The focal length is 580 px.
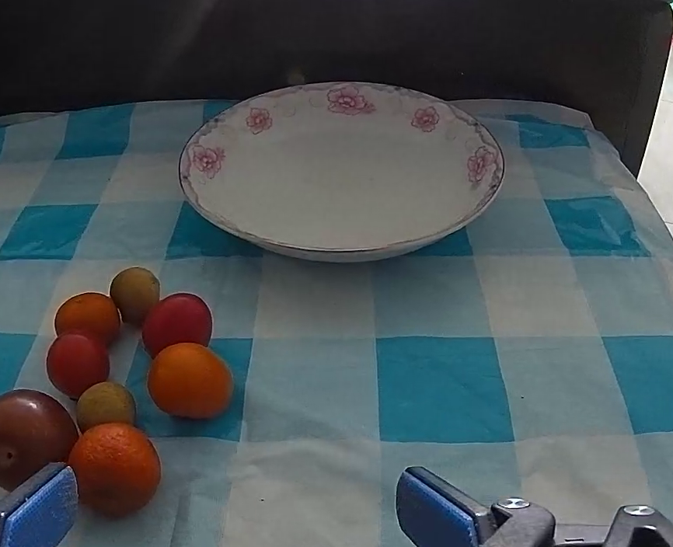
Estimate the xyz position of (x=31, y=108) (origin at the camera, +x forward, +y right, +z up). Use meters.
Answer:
(0.419, -0.247, 0.145)

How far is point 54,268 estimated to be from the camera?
0.960 feet

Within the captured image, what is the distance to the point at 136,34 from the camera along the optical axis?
0.378 metres

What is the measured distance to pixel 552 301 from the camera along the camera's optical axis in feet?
0.887

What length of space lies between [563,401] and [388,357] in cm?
7.8

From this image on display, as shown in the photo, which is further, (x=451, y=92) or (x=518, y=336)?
(x=451, y=92)

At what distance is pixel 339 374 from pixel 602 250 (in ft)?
0.555

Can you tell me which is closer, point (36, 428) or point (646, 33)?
point (36, 428)

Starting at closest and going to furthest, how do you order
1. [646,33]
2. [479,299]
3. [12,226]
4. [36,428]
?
[36,428] → [479,299] → [12,226] → [646,33]

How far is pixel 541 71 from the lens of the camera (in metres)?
0.396

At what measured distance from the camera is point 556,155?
1.193 ft

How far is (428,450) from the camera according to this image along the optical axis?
211 mm

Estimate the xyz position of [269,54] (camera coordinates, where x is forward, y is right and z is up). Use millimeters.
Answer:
(391, -43, 158)

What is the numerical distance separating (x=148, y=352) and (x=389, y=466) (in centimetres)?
11.2

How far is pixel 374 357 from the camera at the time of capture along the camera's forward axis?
0.812 feet

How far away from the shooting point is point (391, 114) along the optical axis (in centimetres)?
37.1

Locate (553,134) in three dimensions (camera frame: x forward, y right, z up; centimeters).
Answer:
(37.4, 15.3, 9.7)

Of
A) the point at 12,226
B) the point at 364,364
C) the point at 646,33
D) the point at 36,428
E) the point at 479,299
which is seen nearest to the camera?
the point at 36,428

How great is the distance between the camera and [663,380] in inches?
9.13

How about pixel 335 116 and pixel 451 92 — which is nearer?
pixel 335 116

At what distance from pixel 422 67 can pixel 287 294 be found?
21.9 centimetres

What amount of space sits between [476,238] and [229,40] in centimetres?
22.2

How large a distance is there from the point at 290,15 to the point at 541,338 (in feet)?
0.878
